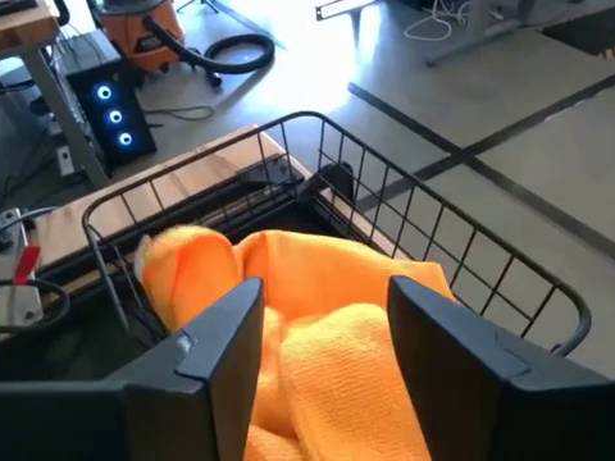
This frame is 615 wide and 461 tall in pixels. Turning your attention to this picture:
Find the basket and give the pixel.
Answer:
(440, 243)

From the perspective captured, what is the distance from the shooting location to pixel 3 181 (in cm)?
172.2

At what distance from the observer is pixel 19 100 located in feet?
7.07

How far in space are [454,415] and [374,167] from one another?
1783 mm

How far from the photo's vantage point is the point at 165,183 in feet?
1.69

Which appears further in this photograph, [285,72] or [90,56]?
[285,72]

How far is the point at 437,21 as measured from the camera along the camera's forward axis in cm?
277.7

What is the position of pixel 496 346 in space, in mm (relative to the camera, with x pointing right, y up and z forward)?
(32, -19, 71)

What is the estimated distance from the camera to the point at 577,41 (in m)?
2.43

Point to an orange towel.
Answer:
(324, 319)

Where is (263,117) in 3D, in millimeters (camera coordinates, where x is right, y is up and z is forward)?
(-233, 594, 2179)

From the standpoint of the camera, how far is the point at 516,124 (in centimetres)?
193.9

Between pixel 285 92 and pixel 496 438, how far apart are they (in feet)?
7.92

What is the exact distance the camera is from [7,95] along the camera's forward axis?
7.221 ft

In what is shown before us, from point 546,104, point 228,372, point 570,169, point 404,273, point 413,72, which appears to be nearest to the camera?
point 228,372

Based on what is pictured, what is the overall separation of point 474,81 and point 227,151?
208.4 centimetres

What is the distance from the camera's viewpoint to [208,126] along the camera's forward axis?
2.16 meters

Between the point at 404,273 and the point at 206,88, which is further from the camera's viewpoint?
the point at 206,88

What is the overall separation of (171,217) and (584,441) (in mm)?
453
